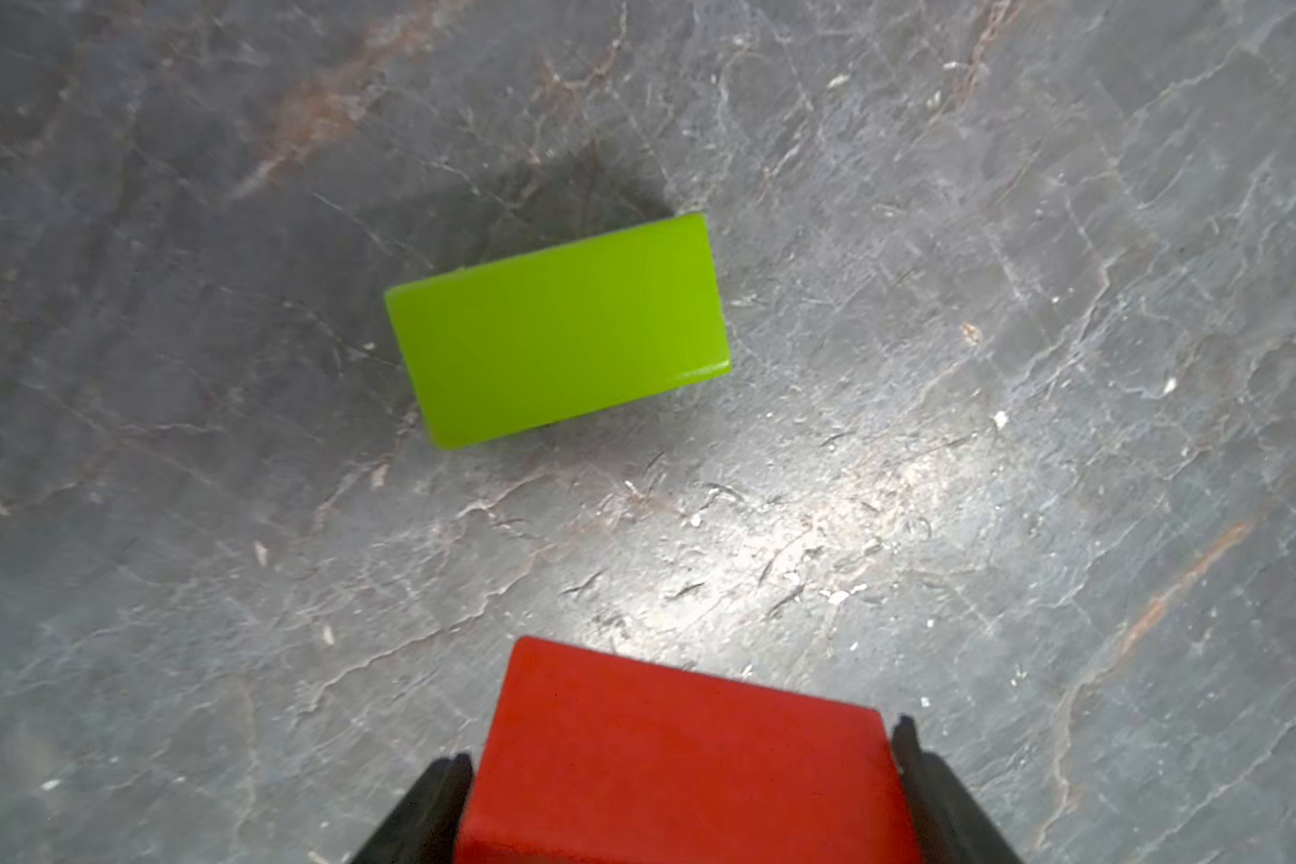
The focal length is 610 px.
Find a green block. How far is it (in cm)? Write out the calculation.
Position in the image: (560, 331)
Endpoints: (408, 373), (718, 290)
Span in the image = √((718 − 408)² + (373 − 290)²) = 321 px
True span ≈ 6.0 cm
Depth = focal length × true span / span in the image = 610 × 6.0 / 321 = 11.4 cm
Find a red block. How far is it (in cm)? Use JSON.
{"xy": [680, 833], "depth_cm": 7.2}
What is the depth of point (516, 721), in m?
0.08
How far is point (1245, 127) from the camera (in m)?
0.16
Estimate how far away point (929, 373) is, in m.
0.16
